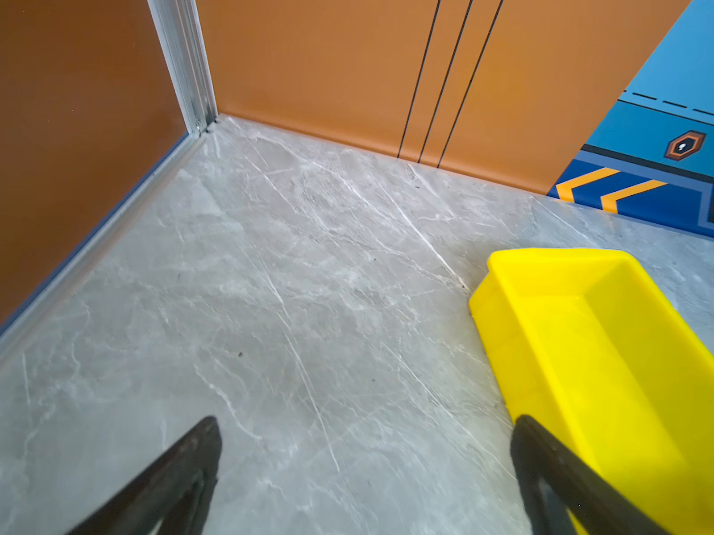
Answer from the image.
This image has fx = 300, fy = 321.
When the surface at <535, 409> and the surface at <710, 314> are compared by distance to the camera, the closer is the surface at <535, 409>.
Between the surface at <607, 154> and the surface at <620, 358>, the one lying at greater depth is the surface at <607, 154>.
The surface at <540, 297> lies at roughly 35cm from the camera.
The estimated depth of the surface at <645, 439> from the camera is 27cm.
